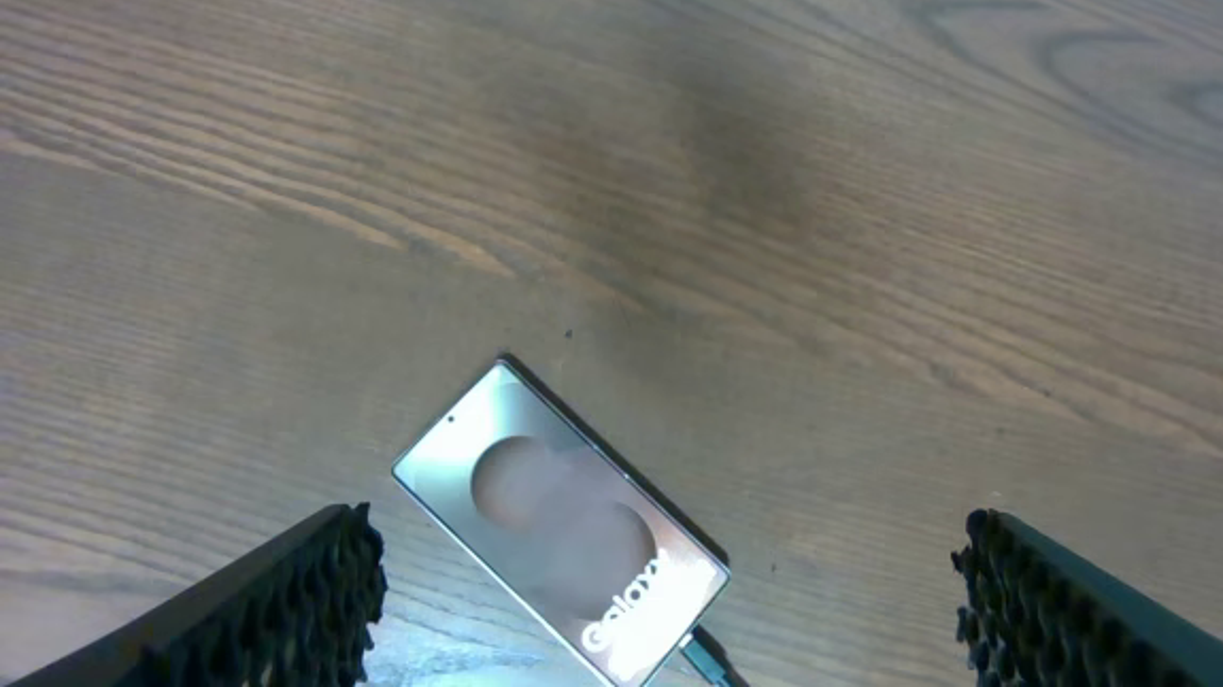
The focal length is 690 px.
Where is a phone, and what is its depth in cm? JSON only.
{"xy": [522, 483], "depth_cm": 34.7}
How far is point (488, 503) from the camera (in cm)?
34.4
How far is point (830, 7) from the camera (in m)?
0.453
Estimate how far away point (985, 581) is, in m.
0.091
